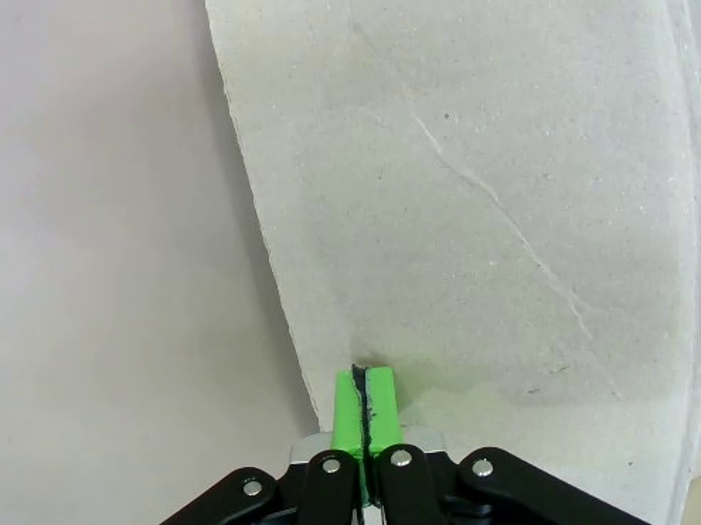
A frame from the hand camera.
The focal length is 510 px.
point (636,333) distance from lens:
133 millimetres
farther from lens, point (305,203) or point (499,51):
point (305,203)
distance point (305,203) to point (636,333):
106 millimetres
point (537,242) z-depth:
135 millimetres
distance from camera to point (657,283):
127 millimetres
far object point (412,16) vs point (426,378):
point (426,378)
